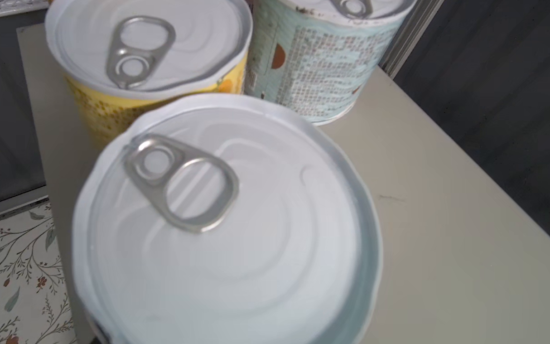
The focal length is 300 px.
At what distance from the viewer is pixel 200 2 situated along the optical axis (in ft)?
0.39

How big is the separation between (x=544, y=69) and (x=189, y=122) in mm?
712

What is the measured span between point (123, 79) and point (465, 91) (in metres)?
0.77

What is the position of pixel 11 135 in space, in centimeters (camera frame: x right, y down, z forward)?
(-38.1, -4.9, 37.8)

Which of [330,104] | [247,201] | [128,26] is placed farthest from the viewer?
[330,104]

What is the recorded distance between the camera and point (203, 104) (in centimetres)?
8.8

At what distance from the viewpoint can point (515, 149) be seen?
682 millimetres

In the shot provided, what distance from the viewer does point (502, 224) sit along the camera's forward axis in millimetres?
174

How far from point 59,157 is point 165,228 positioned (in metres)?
0.11

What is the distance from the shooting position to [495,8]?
62.2 centimetres

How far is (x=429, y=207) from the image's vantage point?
170mm

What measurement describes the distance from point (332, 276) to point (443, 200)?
123 millimetres

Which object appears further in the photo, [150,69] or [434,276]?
[434,276]

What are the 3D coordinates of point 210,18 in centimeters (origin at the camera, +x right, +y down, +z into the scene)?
(-2.6, -5.6, 11.5)

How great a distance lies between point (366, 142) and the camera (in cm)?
18.3

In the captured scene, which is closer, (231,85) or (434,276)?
(231,85)

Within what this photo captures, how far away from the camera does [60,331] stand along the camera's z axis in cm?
37.7

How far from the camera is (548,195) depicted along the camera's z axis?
2.187 feet

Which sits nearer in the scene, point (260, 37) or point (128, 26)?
point (128, 26)

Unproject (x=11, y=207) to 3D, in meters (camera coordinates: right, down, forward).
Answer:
(-0.439, 0.056, 0.438)

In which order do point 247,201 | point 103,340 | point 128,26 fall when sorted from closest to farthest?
point 103,340 < point 247,201 < point 128,26

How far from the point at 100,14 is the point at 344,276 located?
11.6 cm

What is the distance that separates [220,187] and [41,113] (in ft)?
0.44
